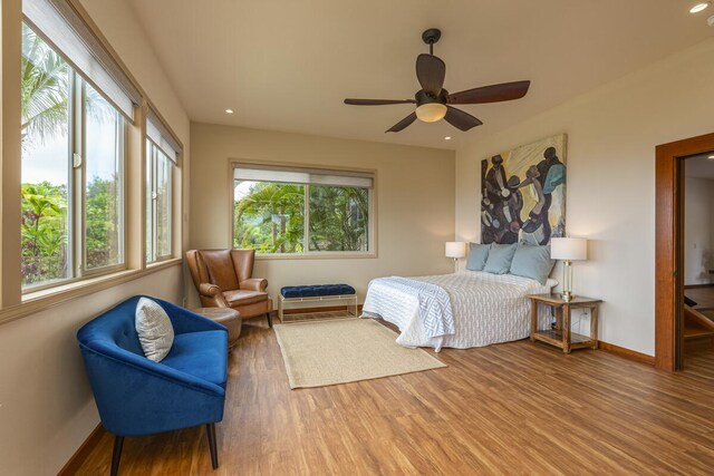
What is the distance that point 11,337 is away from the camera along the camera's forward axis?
1.21 meters

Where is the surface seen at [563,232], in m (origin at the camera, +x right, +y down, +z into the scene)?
(2.51, -0.07, 3.98)

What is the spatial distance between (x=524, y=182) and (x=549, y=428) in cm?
337

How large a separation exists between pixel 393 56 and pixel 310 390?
2942 mm

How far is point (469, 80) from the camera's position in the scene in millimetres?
3404

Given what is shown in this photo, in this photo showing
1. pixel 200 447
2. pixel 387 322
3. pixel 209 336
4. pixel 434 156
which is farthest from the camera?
pixel 434 156

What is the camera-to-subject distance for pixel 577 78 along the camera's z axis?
11.1 ft

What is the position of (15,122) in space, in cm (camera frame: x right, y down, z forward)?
(-128, -43, 123)

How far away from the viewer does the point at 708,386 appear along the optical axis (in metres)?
2.61

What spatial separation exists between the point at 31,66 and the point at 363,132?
400cm

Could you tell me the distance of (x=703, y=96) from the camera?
2775mm

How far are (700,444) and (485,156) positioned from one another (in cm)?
428

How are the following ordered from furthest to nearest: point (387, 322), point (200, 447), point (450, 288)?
point (387, 322)
point (450, 288)
point (200, 447)

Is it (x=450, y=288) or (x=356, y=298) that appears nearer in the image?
(x=450, y=288)

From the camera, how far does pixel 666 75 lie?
3018 millimetres

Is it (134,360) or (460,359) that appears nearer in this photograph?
(134,360)

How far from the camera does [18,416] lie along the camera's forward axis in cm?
125

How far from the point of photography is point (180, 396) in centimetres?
159

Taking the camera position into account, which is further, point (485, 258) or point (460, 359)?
point (485, 258)

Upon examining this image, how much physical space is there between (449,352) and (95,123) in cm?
351

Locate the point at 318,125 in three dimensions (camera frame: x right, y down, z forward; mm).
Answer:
(-558, -1634, 4758)

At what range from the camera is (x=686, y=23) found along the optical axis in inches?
99.0

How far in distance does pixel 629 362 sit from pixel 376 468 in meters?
2.90
